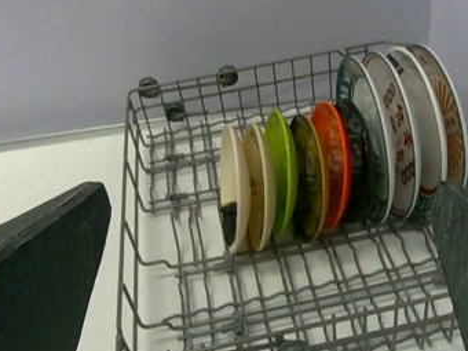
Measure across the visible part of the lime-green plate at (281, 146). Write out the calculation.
True span ≈ 13.0 cm
Opposite edges: (277, 110), (288, 225)
Span in the image = sqrt((288 - 277)^2 + (225 - 110)^2) = 116 px
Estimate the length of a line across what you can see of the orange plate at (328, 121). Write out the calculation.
True span ≈ 13.3 cm
Opposite edges: (326, 101), (340, 219)
Span in the image = sqrt((340 - 326)^2 + (219 - 101)^2) = 119 px
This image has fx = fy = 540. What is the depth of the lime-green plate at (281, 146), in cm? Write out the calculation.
Depth = focal length * true span / span in the image = 540 * 13.0 / 116 = 60.5 cm
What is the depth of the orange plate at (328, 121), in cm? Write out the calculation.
Depth = focal length * true span / span in the image = 540 * 13.3 / 119 = 60.4 cm
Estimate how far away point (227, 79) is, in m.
0.828
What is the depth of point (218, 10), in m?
0.792
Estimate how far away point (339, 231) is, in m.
0.658
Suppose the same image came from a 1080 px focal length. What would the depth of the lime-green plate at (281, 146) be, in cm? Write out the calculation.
Depth = focal length * true span / span in the image = 1080 * 13.0 / 116 = 121.0 cm
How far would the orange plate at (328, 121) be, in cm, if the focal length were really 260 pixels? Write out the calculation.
Depth = focal length * true span / span in the image = 260 * 13.3 / 119 = 29.1 cm
